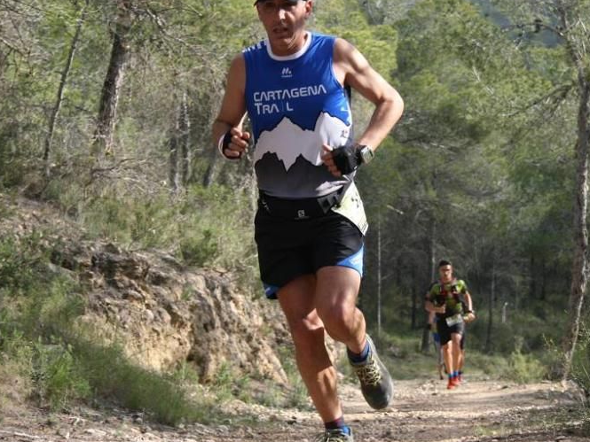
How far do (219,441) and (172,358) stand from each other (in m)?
2.98

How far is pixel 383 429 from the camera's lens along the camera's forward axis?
806cm

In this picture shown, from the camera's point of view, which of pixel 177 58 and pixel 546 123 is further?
pixel 546 123

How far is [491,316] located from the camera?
4167 centimetres

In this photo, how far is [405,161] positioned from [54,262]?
2532 cm

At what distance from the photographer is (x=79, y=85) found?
1520 cm

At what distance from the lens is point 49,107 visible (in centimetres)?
1125

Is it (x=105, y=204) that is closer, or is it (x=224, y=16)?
(x=105, y=204)

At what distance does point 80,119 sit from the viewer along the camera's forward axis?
12.2m

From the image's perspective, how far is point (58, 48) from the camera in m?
13.1

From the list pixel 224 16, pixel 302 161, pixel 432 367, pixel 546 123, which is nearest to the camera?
pixel 302 161

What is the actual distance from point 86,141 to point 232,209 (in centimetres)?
316

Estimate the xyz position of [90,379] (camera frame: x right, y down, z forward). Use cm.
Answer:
(-155, 121, 737)

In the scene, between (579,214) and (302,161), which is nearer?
(302,161)

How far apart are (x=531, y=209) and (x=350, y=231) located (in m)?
38.7

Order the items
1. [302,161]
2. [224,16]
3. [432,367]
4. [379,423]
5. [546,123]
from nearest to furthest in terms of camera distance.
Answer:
[302,161] < [379,423] < [224,16] < [546,123] < [432,367]

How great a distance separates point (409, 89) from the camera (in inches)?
1276

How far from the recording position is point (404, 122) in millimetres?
32776

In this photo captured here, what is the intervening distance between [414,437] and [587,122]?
10.9 m

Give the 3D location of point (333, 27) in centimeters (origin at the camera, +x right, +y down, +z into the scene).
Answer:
(87, -445, 2201)

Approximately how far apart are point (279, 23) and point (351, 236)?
1057mm

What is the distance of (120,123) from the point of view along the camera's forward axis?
1384 centimetres

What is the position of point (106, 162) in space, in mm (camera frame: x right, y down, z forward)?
(-2221, -692, 11382)
